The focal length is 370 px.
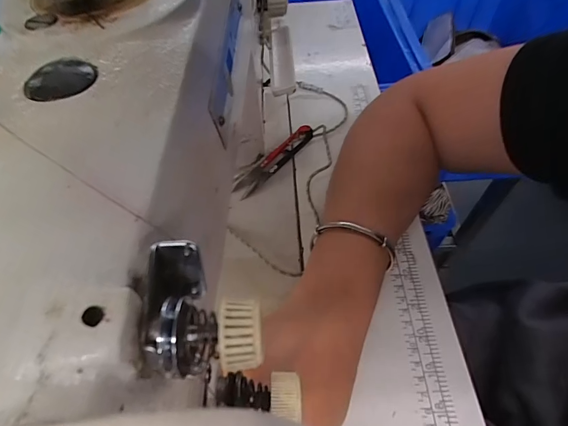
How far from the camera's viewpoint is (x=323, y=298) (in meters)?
0.246

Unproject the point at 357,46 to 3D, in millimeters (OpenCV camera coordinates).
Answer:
(118, -270, 608)

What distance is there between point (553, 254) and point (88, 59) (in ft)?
4.310

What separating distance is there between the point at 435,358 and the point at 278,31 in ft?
1.173

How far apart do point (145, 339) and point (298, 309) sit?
0.573 ft

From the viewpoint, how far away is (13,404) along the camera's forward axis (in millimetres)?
61

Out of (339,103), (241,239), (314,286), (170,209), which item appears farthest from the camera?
(339,103)

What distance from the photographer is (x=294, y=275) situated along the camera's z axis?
0.308 meters

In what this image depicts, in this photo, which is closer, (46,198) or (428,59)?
(46,198)

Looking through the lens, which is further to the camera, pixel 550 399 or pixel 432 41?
pixel 432 41

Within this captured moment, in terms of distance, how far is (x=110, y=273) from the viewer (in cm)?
8.0

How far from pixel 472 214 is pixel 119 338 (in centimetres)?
97.6

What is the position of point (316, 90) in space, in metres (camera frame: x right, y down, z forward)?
(0.038, -0.146, 0.444)

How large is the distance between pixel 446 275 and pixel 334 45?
2.698 ft

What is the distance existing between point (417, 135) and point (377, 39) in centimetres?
50.6

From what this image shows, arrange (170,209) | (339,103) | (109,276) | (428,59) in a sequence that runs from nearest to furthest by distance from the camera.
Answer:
1. (109,276)
2. (170,209)
3. (339,103)
4. (428,59)

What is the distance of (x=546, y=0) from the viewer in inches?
34.44

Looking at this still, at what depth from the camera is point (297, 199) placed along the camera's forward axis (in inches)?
14.30

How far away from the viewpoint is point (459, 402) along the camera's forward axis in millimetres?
262

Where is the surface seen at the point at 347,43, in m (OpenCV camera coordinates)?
(0.099, -0.265, 0.585)

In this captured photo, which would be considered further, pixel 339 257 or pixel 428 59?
pixel 428 59

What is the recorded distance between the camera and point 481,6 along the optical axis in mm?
870

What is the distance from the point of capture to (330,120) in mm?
420
